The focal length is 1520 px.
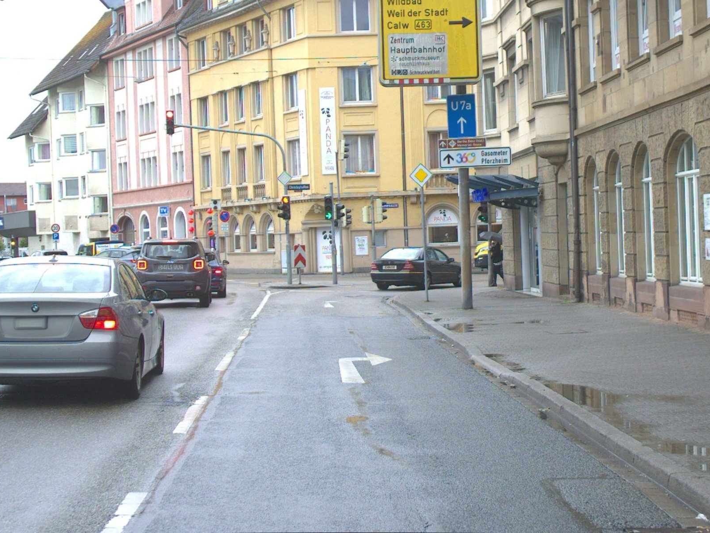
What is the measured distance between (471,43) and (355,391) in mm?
16604

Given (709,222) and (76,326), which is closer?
(76,326)

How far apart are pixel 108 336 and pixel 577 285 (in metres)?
21.7

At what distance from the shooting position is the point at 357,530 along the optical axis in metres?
8.10

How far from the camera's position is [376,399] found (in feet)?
48.9

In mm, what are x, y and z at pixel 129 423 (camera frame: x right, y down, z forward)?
(-1904, 1324, 12861)

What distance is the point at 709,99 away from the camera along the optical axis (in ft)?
71.5

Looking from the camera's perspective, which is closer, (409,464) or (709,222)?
(409,464)

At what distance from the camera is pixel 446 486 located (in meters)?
9.49

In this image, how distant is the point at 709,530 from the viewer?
832 centimetres

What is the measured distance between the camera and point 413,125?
72001mm

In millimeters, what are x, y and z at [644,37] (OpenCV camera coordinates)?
(5012, -3926, 26344)

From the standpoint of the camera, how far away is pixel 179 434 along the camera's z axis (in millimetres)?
12241

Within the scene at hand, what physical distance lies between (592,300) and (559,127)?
13.2 feet

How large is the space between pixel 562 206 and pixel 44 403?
2253 centimetres

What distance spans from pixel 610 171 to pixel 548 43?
13.2ft

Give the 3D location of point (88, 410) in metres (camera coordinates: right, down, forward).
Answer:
(-2.43, 1.30, 13.88)

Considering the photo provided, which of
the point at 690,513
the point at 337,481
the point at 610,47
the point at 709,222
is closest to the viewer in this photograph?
the point at 690,513

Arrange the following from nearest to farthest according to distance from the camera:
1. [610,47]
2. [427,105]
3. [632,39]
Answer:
[632,39]
[610,47]
[427,105]

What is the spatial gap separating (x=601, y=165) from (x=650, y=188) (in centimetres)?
444

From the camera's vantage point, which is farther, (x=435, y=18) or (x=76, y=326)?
(x=435, y=18)

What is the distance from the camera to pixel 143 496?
923 cm

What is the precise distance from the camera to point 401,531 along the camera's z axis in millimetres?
8083
